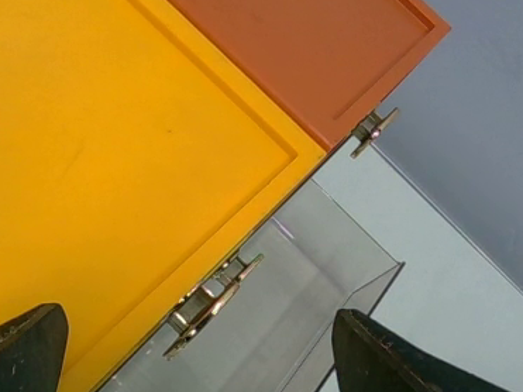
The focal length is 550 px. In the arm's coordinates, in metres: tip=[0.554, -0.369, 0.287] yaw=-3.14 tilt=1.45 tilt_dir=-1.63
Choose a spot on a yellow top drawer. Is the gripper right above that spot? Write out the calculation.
Yellow top drawer: at (9, 133)
Going straight down, the gripper lands at: (163, 351)
Error right in the picture ≈ -0.060 m
Error up in the picture ≈ 0.067 m
Picture right, in the arm's axes = (cos(yaw), sin(yaw)) = (cos(-3.14), sin(-3.14)) = (-1.000, -0.002)
Picture up, in the arm's axes = (-sin(yaw), cos(yaw)) = (0.002, -1.000)
Move = error right · picture right + error up · picture up = -0.060 · (-1.000, -0.002) + 0.067 · (0.002, -1.000) = (0.060, -0.067) m
Target = tip + move = (0.554, -0.369) + (0.060, -0.067) = (0.614, -0.436) m
Length of the move = √(0.060² + (-0.067)²) = 0.090 m
Lined up (within 0.02 m)? 0.090 ≥ 0.02, so no
